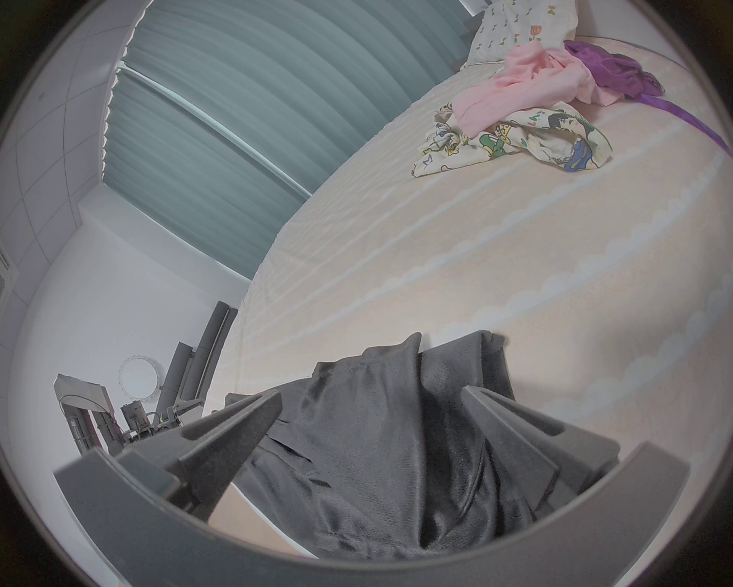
In this photo, of the spot at pixel (x=453, y=319) and the spot at pixel (x=304, y=138), the one closer to the camera is the spot at pixel (x=453, y=319).
The picture puts the spot at pixel (x=352, y=119) at a depth of 108.2 centimetres.
Of the spot at pixel (x=444, y=137) and the spot at pixel (x=339, y=432), the lower depth value goes to the spot at pixel (x=339, y=432).
Measured point to point, the spot at pixel (x=444, y=137) and the spot at pixel (x=339, y=432) are 43.1 centimetres apart.
From the viewpoint of this photo, the spot at pixel (x=358, y=159) is 78.9 centimetres away.
The depth of the spot at pixel (x=307, y=272) is 46.1 centimetres.
From the spot at pixel (x=304, y=138) to the spot at pixel (x=307, y=272) it is 132.9 centimetres.
